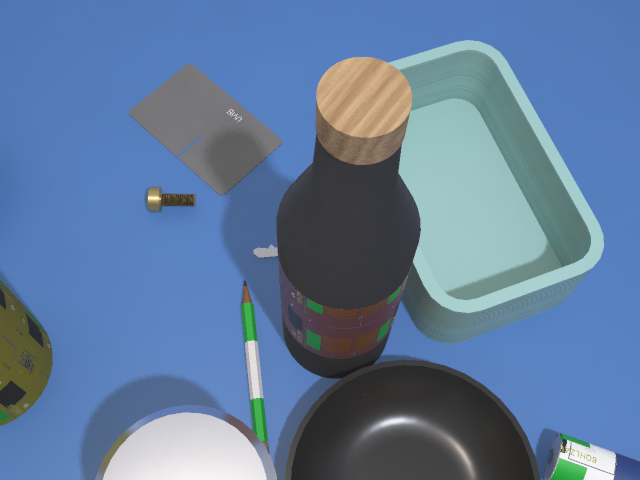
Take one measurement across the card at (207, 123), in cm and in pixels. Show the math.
Real span ~ 5.3 cm
Edges: (178, 157), (231, 97)
Span in the image = sqrt((231 - 178)**2 + (157 - 97)**2) = 80 px
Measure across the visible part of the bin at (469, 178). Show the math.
Real span ~ 16.4 cm
Edges: (422, 52), (522, 319)
Span in the image = sqrt((522 - 422)**2 + (319 - 52)**2) = 285 px
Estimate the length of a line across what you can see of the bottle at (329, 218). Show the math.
Real span ~ 5.8 cm
Edges: (276, 222), (418, 213)
Span in the image = sqrt((418 - 276)**2 + (222 - 213)**2) = 142 px
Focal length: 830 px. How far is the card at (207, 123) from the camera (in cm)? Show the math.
Depth = focal length * real span / span in the image = 830 * 5.3 / 80 = 55.0 cm
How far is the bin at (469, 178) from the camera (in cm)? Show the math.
Depth = focal length * real span / span in the image = 830 * 16.4 / 285 = 47.8 cm
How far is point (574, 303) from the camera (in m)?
0.478
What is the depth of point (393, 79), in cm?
26.1
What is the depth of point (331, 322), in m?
0.369
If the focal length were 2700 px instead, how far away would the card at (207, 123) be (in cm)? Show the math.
Depth = focal length * real span / span in the image = 2700 * 5.3 / 80 = 178.9 cm
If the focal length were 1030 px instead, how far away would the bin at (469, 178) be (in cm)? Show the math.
Depth = focal length * real span / span in the image = 1030 * 16.4 / 285 = 59.3 cm
